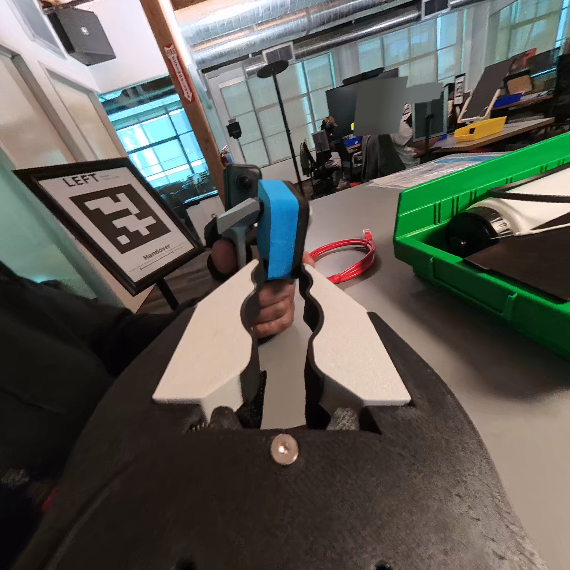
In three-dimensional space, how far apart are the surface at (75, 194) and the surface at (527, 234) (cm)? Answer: Approximately 73.9 centimeters.
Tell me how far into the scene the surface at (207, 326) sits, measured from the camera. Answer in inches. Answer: Approximately 3.4 inches.
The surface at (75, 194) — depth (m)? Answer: Approximately 0.514 meters.
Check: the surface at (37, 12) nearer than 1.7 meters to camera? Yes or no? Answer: No.
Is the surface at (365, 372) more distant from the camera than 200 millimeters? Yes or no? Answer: No.
